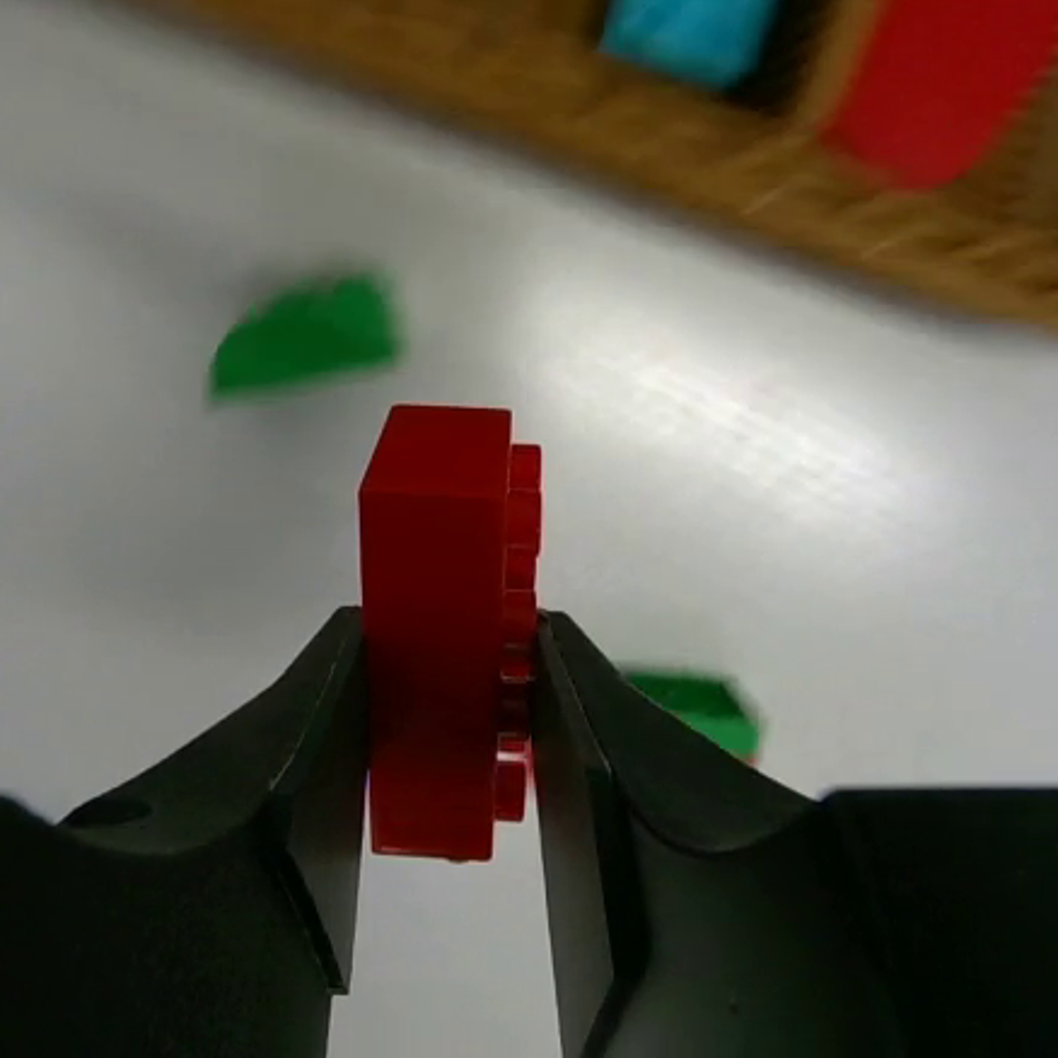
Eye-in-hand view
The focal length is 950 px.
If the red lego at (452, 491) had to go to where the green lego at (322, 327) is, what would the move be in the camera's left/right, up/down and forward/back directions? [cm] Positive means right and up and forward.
-2.8, +3.4, +7.5

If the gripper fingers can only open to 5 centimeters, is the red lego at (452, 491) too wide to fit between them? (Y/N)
N

